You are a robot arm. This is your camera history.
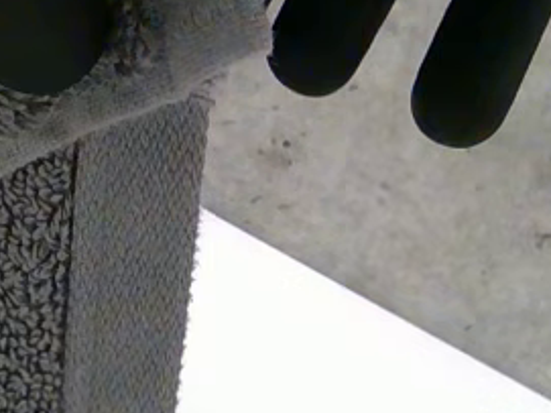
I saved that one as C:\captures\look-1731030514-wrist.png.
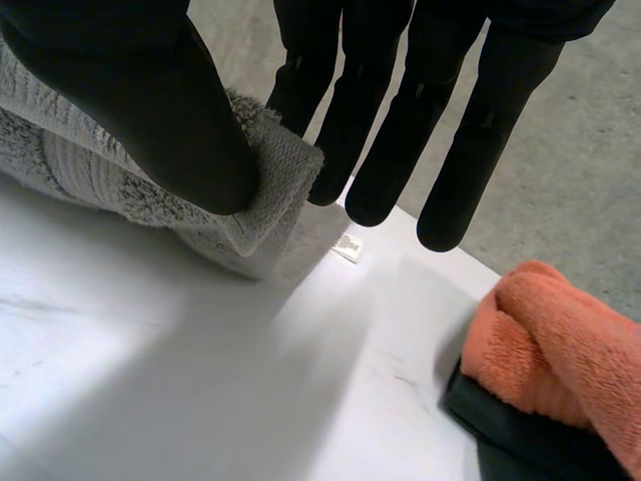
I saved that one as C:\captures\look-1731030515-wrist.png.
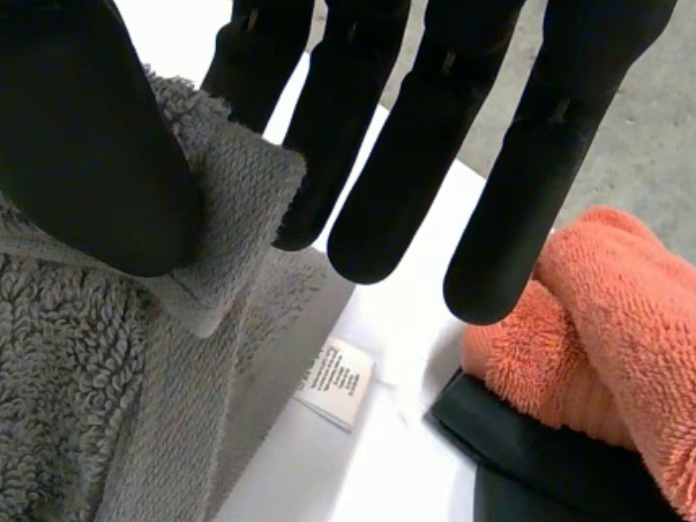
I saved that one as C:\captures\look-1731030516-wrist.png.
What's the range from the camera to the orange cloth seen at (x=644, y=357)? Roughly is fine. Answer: Approximately 19 cm.
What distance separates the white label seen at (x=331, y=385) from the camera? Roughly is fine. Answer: It's about 25 cm away.
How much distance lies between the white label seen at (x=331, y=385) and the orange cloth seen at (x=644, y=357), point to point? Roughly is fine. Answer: 11 cm
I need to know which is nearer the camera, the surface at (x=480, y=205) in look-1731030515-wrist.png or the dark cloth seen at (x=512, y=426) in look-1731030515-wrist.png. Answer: Should be the dark cloth seen at (x=512, y=426) in look-1731030515-wrist.png.
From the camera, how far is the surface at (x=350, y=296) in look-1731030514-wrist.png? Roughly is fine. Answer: Around 63 cm.
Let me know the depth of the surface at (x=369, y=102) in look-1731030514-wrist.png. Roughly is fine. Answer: That's 60 cm.
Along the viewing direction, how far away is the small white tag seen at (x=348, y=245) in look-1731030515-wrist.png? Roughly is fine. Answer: It's about 38 cm away.
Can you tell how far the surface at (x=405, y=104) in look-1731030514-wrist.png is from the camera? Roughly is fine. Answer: 60 cm from the camera.
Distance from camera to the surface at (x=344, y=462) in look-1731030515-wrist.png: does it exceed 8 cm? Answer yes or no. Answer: Yes
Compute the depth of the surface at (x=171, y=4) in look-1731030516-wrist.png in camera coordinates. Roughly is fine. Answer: Depth: 53 cm.
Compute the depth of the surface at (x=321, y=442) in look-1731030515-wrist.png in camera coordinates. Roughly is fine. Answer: Approximately 18 cm.
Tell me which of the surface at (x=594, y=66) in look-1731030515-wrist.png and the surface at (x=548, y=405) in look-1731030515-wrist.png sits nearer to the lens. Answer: The surface at (x=548, y=405) in look-1731030515-wrist.png is the nearer one.
